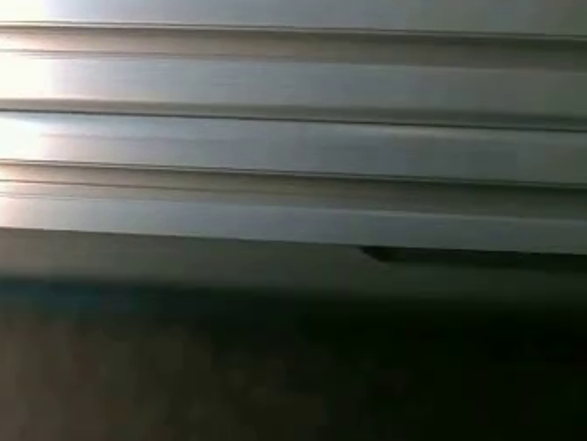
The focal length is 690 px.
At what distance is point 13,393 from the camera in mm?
169

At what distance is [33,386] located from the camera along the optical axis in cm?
16.8

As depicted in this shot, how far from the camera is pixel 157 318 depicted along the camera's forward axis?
0.17 m

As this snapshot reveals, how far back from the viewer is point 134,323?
0.547ft
